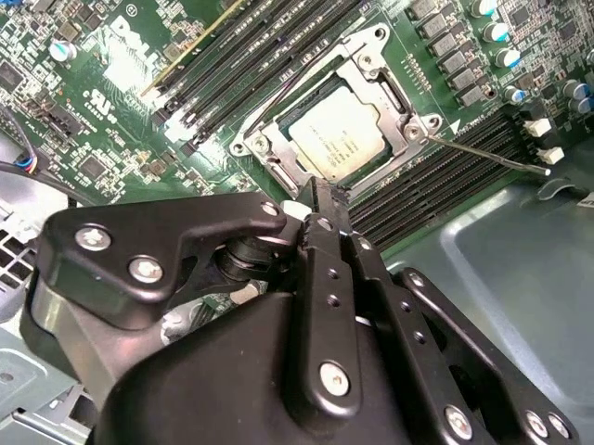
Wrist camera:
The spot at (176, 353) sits 6.2 centimetres from the camera.
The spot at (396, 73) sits 18.9 centimetres from the camera.
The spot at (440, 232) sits 23.4 centimetres from the camera.
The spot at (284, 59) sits 18.3 centimetres from the camera.
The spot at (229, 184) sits 21.9 centimetres from the camera.
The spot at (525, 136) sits 19.3 centimetres from the camera.
